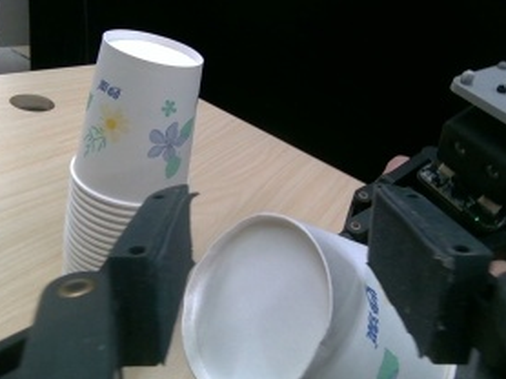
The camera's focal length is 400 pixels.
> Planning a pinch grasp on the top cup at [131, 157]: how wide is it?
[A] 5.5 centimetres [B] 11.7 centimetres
[A]
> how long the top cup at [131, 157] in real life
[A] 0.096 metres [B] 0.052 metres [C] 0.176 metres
[A]
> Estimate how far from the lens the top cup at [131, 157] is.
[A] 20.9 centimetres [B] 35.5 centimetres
[A]
